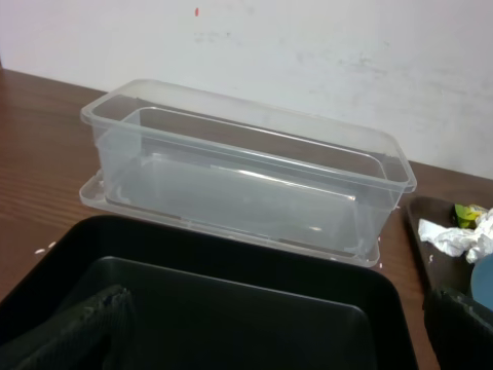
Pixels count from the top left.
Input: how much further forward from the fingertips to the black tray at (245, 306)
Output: 13.6 cm.
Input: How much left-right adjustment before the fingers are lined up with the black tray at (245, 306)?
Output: 2.7 cm to the left.
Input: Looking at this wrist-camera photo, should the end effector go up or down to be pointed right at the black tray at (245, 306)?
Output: Down.
